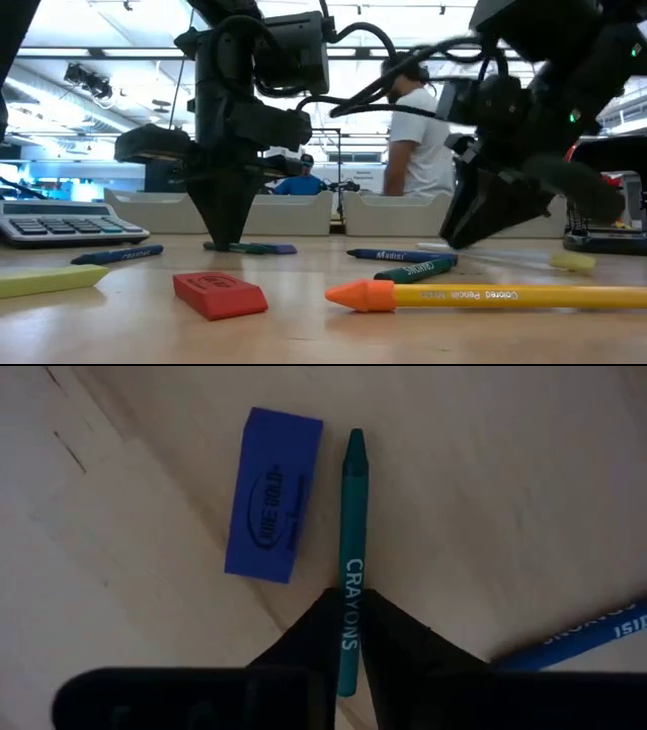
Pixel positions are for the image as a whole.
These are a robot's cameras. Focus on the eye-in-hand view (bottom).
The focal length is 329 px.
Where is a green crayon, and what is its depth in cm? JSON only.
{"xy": [353, 518], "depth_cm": 9.6}
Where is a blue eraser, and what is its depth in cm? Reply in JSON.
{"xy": [273, 495], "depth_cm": 9.6}
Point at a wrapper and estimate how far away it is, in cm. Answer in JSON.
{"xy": [350, 603], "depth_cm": 10.3}
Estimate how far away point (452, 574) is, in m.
0.11
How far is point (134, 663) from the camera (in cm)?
11.9
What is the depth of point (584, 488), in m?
0.10
